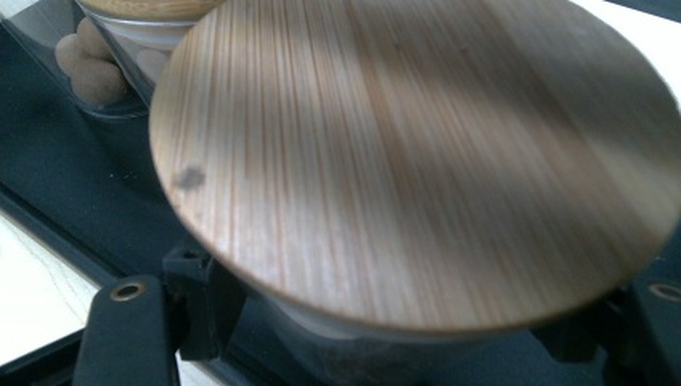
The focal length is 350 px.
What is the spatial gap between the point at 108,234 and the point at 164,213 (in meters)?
0.02

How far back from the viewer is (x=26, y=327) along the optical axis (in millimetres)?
132

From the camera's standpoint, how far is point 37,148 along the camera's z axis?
163 millimetres

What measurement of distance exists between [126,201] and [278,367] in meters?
0.10

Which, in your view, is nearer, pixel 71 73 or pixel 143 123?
pixel 71 73

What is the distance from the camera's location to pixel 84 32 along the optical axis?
135mm

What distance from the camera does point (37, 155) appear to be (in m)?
0.16

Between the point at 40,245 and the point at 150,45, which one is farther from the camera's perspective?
the point at 40,245

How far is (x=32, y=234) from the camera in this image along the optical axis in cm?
15.1

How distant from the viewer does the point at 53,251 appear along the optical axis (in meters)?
0.15

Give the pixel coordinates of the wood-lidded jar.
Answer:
(416,151)

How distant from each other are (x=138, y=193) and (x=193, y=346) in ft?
0.33

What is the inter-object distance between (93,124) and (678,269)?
10.46 inches

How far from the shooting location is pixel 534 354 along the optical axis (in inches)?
4.38

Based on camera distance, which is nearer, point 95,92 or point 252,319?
point 252,319

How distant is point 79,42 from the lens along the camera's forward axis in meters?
0.14

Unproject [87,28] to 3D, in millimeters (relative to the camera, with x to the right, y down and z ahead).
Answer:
(-97, -63, 133)

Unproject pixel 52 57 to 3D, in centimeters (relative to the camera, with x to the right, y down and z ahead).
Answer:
(-11.8, -5.5, 14.2)
